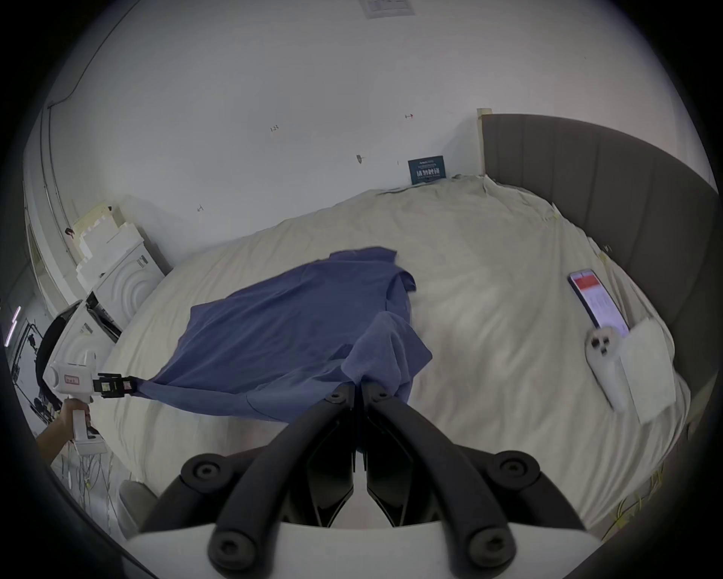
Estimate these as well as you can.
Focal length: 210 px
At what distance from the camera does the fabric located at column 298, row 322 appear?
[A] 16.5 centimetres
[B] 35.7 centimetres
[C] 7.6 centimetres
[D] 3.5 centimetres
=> B
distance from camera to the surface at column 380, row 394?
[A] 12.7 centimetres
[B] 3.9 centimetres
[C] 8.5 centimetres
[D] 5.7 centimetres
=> C
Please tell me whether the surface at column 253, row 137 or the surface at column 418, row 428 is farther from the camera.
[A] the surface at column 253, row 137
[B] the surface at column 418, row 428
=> A
